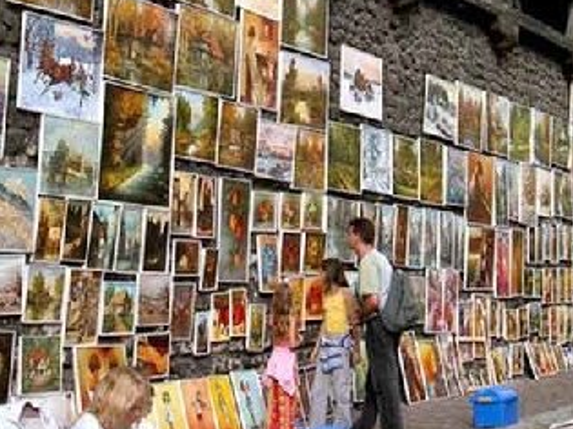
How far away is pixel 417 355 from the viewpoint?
46.1 ft

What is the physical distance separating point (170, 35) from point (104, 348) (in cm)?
221

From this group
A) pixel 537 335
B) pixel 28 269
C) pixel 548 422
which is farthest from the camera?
pixel 537 335

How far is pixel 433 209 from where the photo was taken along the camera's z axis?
14.5m

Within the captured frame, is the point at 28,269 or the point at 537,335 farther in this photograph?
the point at 537,335

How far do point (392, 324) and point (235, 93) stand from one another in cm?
213

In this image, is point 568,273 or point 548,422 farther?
point 568,273

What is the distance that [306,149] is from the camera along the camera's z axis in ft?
38.9

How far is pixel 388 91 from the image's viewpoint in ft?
44.2

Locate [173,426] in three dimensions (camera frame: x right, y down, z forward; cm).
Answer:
(-75, 140, 982)

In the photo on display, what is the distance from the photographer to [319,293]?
12.1 m

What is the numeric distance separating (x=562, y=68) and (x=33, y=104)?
11.0 m

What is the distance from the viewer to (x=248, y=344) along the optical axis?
11.0 metres

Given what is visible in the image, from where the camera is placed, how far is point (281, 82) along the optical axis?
11430 mm

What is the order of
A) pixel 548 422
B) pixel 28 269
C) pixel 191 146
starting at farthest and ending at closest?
pixel 548 422, pixel 191 146, pixel 28 269

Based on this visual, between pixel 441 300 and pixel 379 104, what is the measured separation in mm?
2413

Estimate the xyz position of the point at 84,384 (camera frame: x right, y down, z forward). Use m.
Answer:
(-1.23, 1.03, 8.98)

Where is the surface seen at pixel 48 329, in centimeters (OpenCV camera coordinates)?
(-141, 68, 874)

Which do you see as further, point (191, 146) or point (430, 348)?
point (430, 348)

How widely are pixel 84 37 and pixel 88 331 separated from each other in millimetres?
1817

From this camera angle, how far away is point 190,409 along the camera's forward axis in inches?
397

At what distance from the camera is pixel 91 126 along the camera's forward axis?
9133mm

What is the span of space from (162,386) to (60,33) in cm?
254
